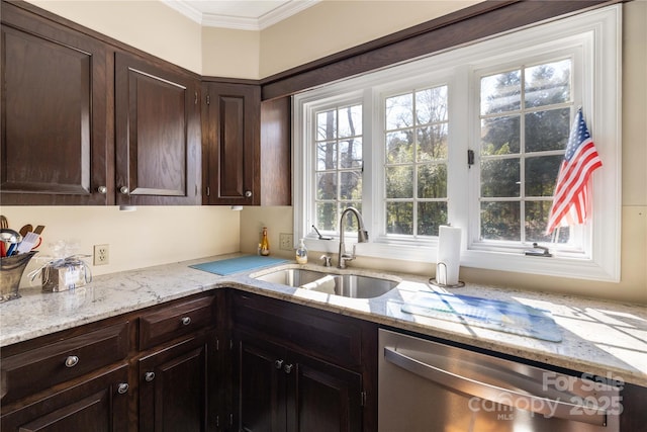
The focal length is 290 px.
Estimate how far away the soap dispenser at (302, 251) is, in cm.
196.8
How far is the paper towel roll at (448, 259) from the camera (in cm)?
141.5
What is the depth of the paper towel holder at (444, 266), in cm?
142.3
